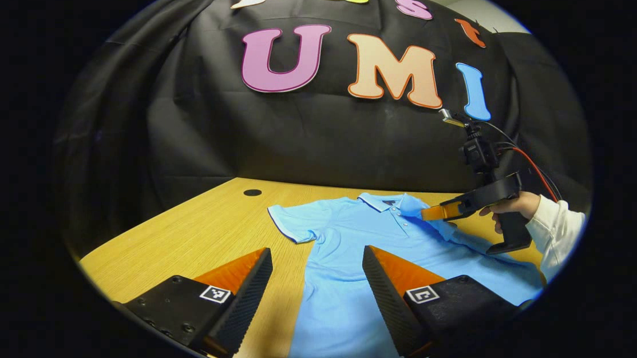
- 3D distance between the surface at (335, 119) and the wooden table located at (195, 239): 51 centimeters.
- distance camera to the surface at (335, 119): 53 centimeters.
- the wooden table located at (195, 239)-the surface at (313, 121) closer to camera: The wooden table located at (195, 239).
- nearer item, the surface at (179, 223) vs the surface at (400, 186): The surface at (179, 223).
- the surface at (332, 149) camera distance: 56 centimeters.
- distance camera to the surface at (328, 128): 54 centimeters.
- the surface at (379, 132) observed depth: 53 centimeters.
